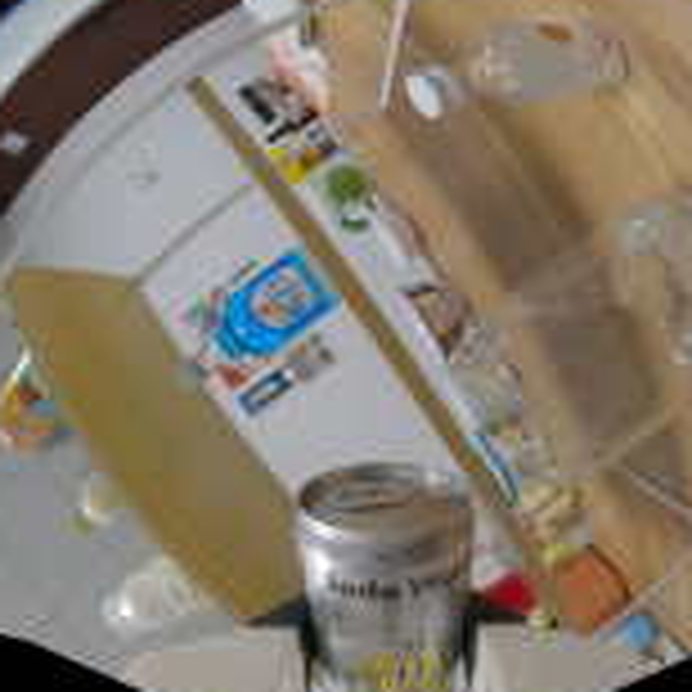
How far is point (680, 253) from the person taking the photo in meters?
0.084

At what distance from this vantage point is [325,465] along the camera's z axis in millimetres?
2082

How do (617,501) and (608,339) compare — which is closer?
(608,339)

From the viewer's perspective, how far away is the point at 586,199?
194 millimetres

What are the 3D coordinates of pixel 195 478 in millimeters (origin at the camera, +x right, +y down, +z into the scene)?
(-111, 92, 258)

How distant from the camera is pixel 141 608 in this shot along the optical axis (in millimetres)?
209

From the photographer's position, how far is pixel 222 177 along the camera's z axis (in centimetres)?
197.3

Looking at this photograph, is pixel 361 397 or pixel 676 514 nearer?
pixel 676 514

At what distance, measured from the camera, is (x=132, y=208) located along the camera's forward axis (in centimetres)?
199.3

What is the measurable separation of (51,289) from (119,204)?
7.522ft

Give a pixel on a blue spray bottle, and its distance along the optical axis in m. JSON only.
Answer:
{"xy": [276, 307], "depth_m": 0.191}

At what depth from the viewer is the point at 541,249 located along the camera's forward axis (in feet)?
0.937

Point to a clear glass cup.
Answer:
[640,325]

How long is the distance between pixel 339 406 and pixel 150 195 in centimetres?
167.1

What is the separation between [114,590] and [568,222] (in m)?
2.124

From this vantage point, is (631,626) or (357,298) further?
(631,626)

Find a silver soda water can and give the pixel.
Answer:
(388, 599)

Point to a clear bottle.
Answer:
(527,60)

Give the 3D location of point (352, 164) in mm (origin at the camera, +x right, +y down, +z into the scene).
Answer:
(6, -295, 584)

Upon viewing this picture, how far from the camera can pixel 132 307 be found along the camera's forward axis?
0.334 metres

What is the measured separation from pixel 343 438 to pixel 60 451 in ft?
5.378
